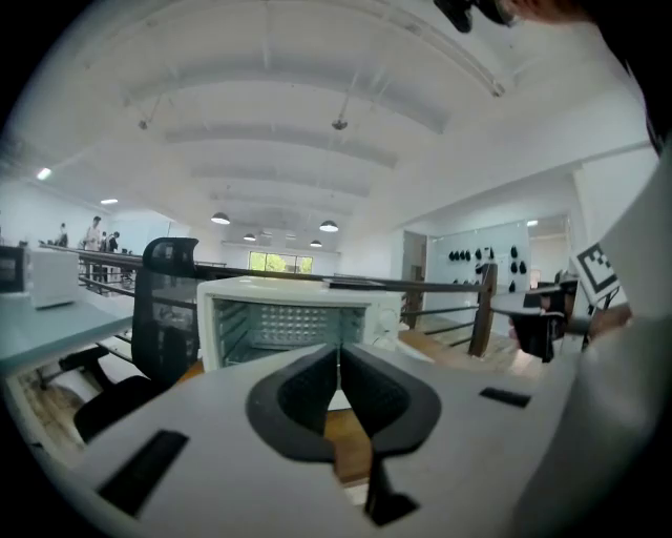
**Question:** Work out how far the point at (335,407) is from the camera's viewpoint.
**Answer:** 0.9 feet

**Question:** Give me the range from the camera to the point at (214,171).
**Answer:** 11.6 feet

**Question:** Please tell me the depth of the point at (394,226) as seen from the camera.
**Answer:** 11.4 feet

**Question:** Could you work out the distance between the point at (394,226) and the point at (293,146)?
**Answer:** 9.9 feet

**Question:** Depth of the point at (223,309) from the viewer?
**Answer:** 1.0 feet

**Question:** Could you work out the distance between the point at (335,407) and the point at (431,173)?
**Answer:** 11.0 feet

